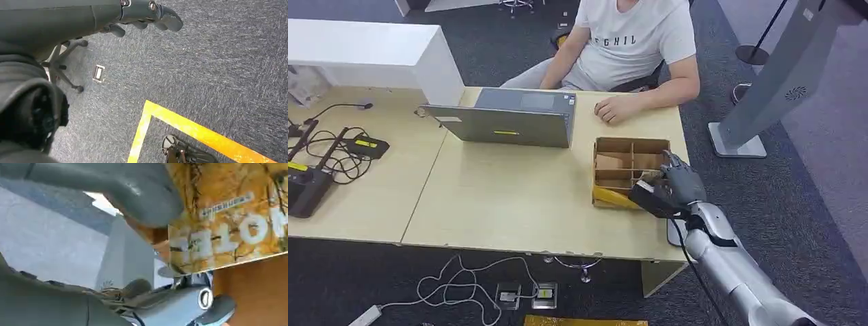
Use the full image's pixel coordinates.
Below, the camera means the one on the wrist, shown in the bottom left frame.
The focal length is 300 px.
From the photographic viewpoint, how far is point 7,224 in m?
1.860

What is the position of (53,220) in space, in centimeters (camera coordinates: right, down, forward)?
(-53.2, -14.4, 181.6)

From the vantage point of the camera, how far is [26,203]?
1.648 m

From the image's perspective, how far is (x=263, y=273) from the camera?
7.36 inches

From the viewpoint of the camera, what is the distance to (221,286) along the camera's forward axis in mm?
204

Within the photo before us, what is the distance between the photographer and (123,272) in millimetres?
1286

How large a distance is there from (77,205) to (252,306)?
1.572 metres

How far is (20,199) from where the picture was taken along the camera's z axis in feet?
5.320

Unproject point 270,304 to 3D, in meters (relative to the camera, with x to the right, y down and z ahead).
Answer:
(0.078, 0.037, 0.177)

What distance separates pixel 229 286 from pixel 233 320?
0.075 ft

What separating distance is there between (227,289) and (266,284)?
0.091 feet

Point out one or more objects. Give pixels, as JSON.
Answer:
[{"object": "card", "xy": [233, 176]}]

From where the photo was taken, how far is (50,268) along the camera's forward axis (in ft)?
8.282

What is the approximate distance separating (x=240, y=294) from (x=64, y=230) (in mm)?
1832

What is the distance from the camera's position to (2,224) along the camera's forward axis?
186.0cm
